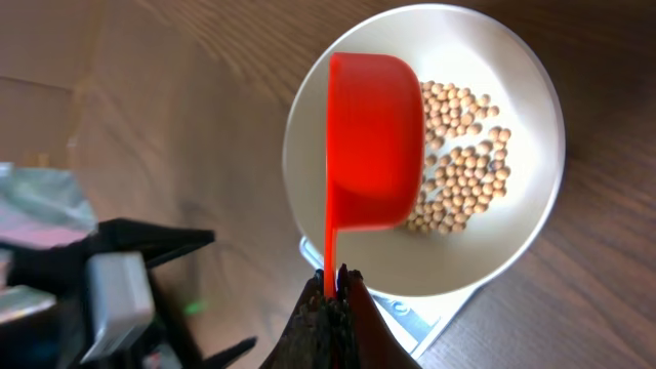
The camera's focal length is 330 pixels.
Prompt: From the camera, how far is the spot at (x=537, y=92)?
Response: It's 15.4 cm away.

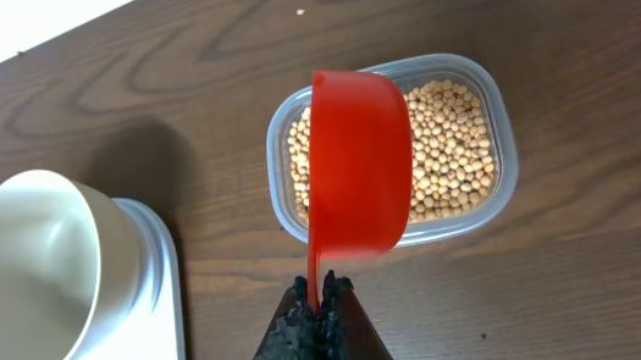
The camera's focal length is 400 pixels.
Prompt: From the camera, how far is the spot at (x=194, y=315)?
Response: It's 36.6 cm away.

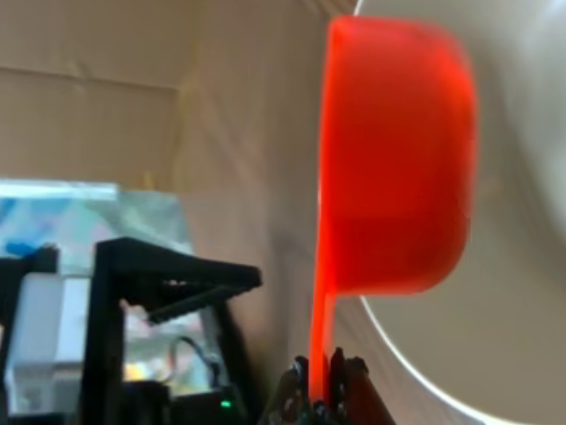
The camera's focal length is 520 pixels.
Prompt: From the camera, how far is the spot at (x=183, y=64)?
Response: It's 91.5 cm away.

